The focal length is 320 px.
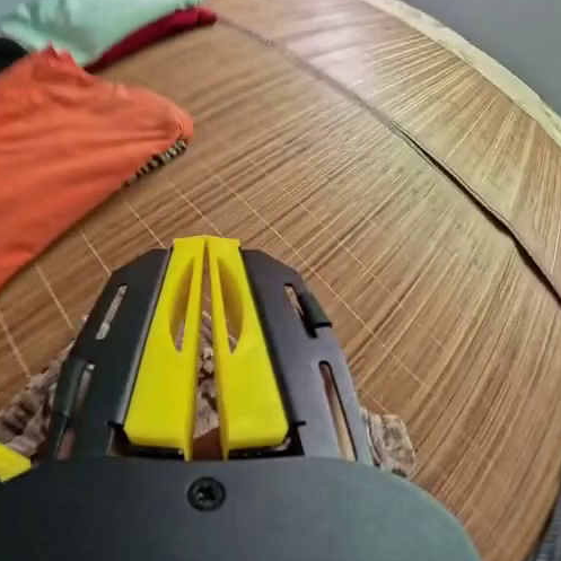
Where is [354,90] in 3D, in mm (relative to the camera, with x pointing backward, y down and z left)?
(-532, -352, -155)

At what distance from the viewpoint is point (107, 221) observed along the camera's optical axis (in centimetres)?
33.1

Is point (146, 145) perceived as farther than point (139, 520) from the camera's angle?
Yes

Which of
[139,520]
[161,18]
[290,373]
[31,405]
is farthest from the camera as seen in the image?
[161,18]

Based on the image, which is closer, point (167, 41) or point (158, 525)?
point (158, 525)

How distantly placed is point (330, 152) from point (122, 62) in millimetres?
425

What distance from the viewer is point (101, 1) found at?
41.8cm

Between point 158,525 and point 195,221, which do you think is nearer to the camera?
point 158,525

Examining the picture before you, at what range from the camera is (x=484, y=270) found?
1.413 feet

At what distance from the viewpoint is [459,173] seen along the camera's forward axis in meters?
0.50

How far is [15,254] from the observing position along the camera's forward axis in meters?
0.27

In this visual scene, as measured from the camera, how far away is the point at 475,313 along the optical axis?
0.40 metres

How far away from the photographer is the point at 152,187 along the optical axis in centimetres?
36.2

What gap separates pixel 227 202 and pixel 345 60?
1.561 ft

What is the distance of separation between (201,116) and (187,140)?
2.42 inches

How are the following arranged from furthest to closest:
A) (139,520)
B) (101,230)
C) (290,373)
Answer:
1. (101,230)
2. (290,373)
3. (139,520)

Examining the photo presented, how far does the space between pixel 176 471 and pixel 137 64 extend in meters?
0.64

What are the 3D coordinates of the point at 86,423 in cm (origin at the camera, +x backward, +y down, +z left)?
(-5.6, 3.2, 4.1)

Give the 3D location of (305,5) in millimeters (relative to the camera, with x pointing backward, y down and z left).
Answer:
(-686, -761, -110)

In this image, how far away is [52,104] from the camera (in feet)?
1.15

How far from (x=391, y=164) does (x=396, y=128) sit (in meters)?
0.10

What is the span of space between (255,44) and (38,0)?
1.664 ft

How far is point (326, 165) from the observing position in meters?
0.44
